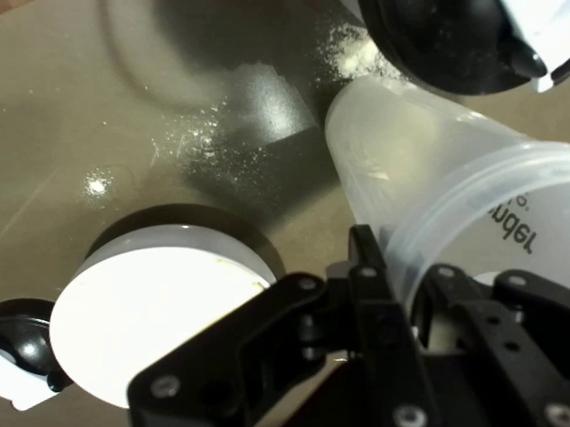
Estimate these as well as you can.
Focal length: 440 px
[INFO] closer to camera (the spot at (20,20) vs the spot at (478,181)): the spot at (478,181)
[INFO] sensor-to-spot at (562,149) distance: 5.2 in
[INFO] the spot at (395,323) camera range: 3.8 in
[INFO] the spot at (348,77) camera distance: 11.8 in
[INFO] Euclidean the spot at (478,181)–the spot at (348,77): 7.4 in
